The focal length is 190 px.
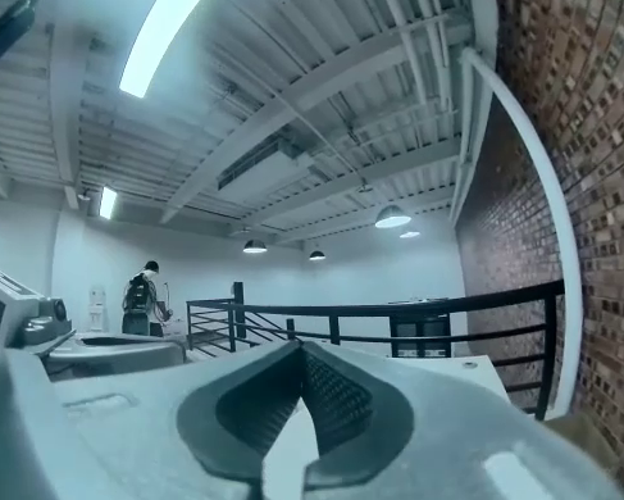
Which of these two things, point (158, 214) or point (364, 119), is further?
point (158, 214)

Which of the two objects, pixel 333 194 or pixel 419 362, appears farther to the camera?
pixel 333 194

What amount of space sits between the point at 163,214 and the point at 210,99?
3.20 m

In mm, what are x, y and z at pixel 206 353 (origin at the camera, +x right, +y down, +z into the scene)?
(-1585, 1591, 2527)

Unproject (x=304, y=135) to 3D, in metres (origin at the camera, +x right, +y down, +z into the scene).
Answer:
(-0.088, -1.470, 2.246)

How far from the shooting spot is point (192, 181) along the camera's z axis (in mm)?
2649

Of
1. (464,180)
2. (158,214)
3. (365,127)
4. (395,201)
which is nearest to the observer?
(365,127)

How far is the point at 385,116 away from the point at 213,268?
4.83 metres

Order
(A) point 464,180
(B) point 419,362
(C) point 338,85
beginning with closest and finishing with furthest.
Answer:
1. (B) point 419,362
2. (C) point 338,85
3. (A) point 464,180

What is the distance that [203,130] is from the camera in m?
1.90

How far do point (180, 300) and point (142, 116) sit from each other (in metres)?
3.80

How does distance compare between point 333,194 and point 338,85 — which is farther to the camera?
point 333,194

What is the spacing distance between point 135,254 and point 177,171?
224.4cm

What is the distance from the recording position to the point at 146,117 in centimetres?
145.5

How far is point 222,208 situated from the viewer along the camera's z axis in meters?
4.22

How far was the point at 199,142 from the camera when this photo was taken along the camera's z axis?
2.09m

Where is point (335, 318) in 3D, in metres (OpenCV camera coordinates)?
(0.180, 0.530, 1.448)

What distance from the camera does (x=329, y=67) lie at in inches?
49.98

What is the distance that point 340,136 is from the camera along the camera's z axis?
2098mm

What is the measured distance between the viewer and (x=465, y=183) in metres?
2.75

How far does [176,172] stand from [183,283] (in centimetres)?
264.5

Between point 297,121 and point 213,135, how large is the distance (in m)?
1.08

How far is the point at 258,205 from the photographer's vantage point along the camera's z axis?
4.33 m
